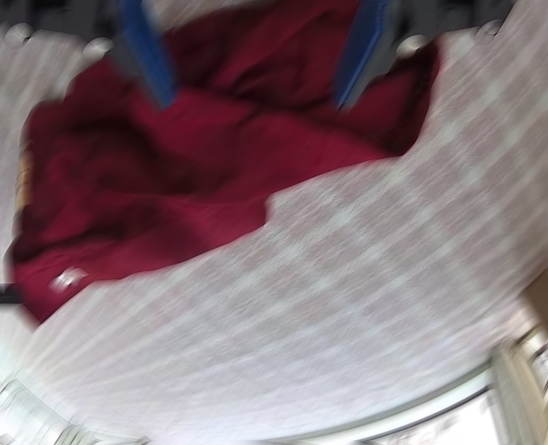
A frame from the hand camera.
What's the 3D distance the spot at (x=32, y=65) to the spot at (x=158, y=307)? 29.0cm
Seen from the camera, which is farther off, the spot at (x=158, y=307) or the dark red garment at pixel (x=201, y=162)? The spot at (x=158, y=307)
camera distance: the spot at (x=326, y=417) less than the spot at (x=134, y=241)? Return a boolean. False
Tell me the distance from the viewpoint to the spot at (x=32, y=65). 18.2cm
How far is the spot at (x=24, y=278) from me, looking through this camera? 19.4cm
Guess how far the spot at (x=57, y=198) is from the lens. 18.6cm
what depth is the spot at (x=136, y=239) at 20.2cm
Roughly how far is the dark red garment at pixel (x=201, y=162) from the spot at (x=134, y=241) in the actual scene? 8.4cm
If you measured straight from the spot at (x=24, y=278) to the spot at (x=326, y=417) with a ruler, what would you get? 42.6cm
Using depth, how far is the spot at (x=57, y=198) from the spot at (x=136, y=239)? 7.7cm
